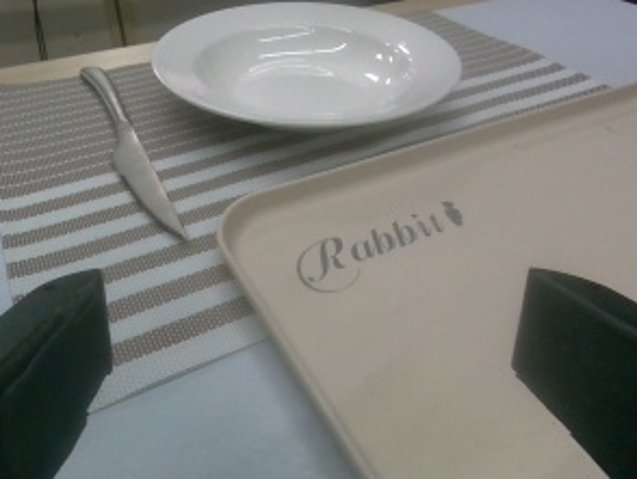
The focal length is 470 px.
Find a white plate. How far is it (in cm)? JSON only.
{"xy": [306, 66], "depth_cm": 37.7}
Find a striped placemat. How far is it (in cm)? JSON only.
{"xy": [76, 248], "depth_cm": 23.2}
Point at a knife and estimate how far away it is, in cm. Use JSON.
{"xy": [135, 163], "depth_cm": 28.4}
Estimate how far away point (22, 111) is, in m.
0.330
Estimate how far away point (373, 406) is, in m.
0.173
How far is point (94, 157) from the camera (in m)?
0.289
